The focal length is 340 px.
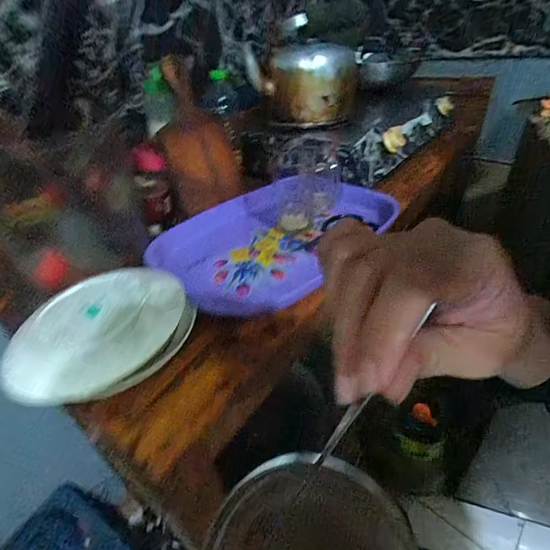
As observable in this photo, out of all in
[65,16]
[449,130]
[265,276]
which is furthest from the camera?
[449,130]

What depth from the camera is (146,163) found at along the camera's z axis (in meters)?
0.598

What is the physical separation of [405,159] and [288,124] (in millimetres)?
281

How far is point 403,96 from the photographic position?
3.575 ft

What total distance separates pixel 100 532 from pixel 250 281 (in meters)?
0.762

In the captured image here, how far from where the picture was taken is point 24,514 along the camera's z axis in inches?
29.17

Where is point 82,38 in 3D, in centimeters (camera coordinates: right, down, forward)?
(-33.7, -41.4, 58.6)

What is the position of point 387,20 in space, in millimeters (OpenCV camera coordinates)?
(434, -979, 1289)

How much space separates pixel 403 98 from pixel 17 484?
1.495 metres

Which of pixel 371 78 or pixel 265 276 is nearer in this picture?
pixel 265 276

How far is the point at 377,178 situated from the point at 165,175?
43.1cm

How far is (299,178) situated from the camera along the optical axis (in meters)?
0.685

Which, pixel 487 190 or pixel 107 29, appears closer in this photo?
pixel 107 29

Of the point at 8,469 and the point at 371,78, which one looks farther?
the point at 371,78

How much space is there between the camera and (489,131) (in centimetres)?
97.3

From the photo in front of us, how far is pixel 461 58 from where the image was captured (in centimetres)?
118.6

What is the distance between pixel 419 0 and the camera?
122.5cm

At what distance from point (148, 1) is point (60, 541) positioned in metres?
1.197

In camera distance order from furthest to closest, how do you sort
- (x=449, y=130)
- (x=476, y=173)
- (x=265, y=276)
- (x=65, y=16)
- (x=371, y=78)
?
(x=476, y=173) → (x=449, y=130) → (x=371, y=78) → (x=65, y=16) → (x=265, y=276)

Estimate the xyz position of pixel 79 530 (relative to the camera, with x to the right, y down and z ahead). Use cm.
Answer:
(-45.0, 58.9, 77.2)

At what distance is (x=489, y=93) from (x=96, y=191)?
124.0cm

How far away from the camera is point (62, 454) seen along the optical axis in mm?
814

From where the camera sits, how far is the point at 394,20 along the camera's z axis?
1.315 m
